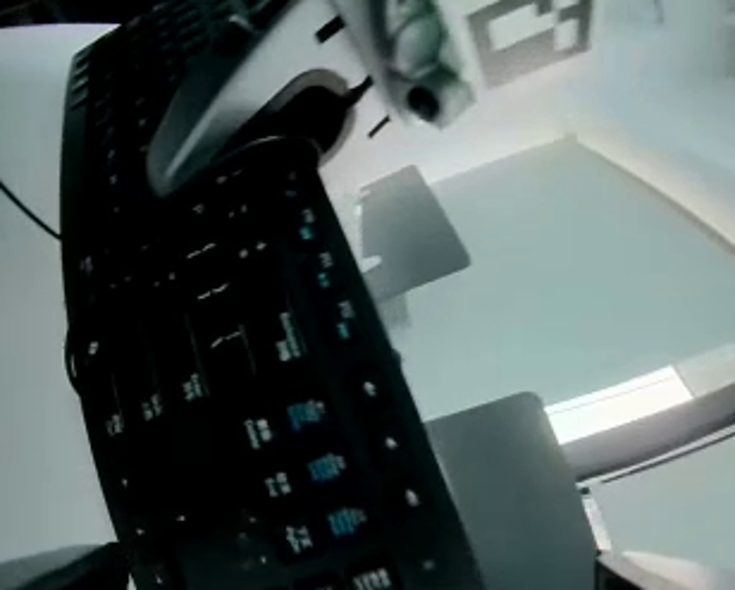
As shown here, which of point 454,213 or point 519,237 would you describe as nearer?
point 519,237

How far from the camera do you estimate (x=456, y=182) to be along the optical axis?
1.54 m

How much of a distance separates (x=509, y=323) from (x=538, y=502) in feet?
1.71

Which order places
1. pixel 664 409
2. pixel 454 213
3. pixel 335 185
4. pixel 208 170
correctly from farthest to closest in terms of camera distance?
pixel 454 213, pixel 335 185, pixel 664 409, pixel 208 170

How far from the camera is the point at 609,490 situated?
0.49 metres

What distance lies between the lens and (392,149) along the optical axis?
158.3cm

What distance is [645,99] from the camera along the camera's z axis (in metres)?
1.25

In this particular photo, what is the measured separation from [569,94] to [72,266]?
1.84 meters

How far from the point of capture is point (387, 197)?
121.8cm

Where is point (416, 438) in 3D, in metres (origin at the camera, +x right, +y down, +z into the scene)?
(0.018, 0.051, 0.122)

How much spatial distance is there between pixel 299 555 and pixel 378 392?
0.222ft

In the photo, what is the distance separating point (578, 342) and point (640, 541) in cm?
39.4

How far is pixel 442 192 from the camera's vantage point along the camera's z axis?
4.954 ft

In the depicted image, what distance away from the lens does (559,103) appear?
144.8 cm

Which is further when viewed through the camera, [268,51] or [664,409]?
[664,409]

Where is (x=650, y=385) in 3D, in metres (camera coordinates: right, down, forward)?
(0.596, 0.162, 0.630)

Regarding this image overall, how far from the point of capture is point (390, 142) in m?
1.57

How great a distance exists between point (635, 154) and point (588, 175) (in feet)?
0.60

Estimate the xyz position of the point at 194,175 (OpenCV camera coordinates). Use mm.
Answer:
(-76, -55, 153)

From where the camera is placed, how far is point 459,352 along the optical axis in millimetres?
786

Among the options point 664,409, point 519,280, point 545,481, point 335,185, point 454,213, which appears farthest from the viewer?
point 454,213

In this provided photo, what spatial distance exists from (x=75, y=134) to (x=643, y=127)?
4.810 ft

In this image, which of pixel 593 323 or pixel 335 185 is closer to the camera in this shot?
pixel 593 323
